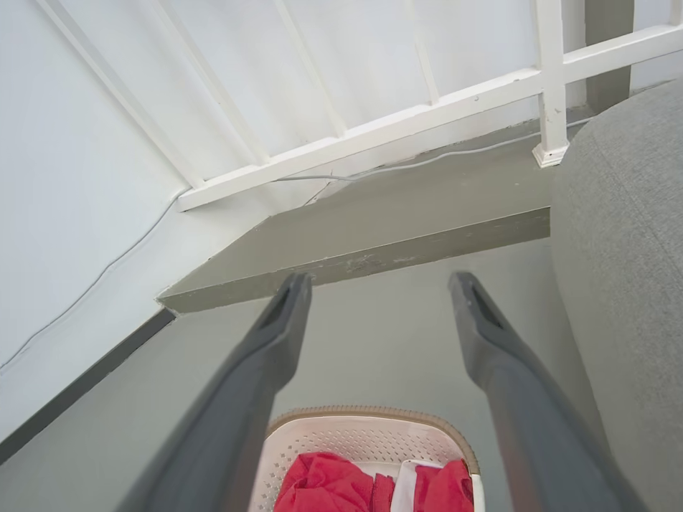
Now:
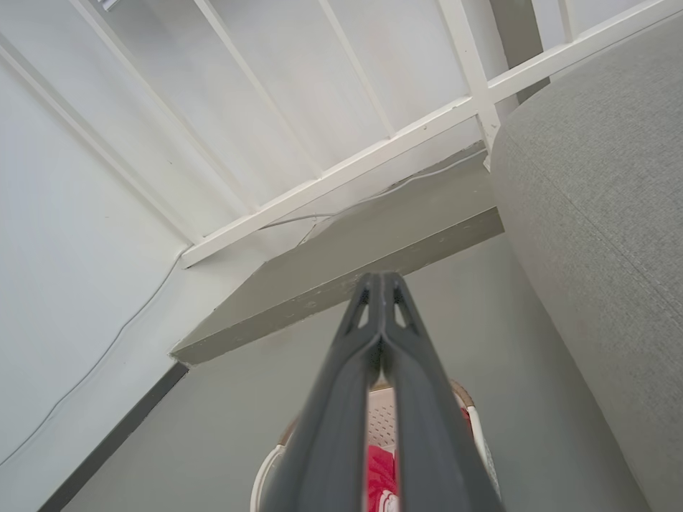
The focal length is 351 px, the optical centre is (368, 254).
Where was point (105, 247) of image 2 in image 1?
[95, 178]
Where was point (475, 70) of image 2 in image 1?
[552, 40]
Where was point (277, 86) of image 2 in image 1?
[309, 16]
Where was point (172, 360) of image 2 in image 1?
[159, 305]
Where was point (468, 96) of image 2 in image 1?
[535, 69]
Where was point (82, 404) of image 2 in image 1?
[61, 338]
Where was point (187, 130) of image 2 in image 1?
[196, 56]
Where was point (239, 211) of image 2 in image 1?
[247, 157]
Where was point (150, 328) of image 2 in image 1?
[138, 269]
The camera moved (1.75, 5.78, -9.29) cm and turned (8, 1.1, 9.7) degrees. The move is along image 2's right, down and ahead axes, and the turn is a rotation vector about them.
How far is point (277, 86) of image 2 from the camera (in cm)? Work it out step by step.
Match in image 1: (309, 16)
Lens distortion: small
With the camera's turn undone = (309, 16) rotated by (-8, -1.1, -9.7) degrees = (274, 93)
Shift in y = 93 - 86 = 7 px, too small to triangulate
Estimated depth ≈ 94.7 cm
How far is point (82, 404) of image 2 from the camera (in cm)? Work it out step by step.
Match in image 1: (61, 338)
Lens distortion: too large to triangulate
Estimated depth ≈ 86.1 cm
